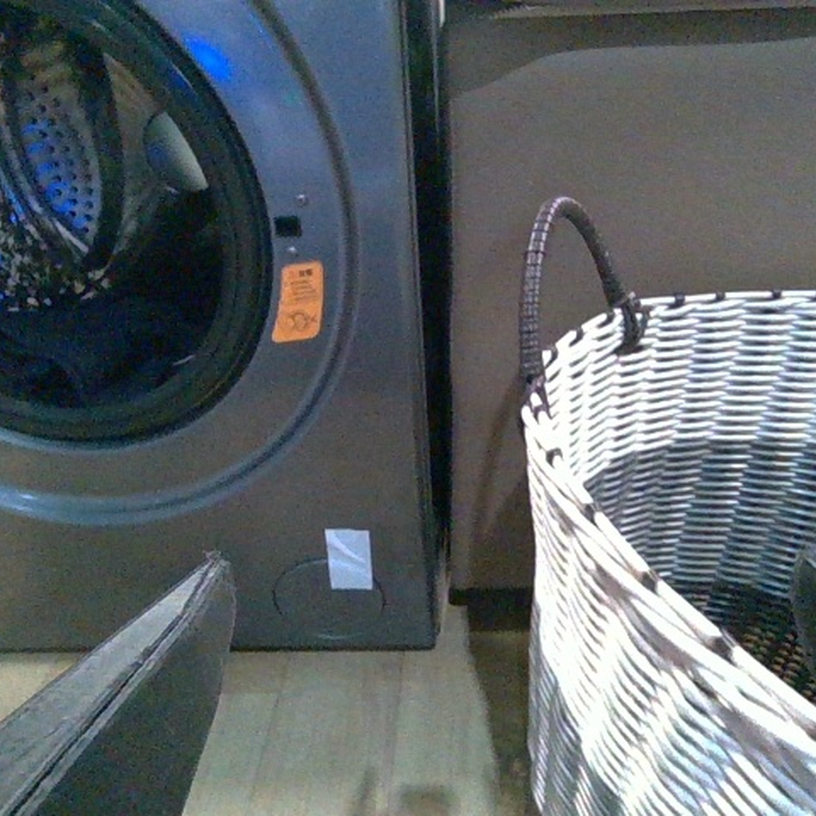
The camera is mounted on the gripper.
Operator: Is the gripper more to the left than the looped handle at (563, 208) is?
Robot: Yes.
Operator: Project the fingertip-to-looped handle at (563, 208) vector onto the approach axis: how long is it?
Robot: 28.1 cm.
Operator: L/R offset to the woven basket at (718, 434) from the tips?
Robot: Right: 18.9 cm.
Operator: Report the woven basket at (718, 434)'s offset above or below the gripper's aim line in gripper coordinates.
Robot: Down: 18.4 cm.
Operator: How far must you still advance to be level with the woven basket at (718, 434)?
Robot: 33.7 cm.
